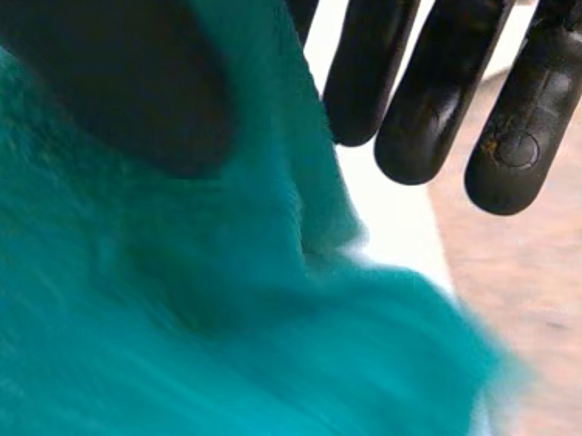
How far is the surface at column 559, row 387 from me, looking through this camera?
approx. 59.3 cm
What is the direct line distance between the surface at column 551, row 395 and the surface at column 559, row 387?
approx. 1.1 cm
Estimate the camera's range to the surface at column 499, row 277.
approx. 68.3 cm
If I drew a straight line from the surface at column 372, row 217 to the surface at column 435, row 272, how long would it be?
approx. 15.6 cm
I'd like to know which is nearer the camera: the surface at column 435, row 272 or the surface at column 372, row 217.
the surface at column 372, row 217
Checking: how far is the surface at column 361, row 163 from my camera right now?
approx. 61.0 cm
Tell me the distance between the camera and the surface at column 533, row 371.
approx. 61.4 cm
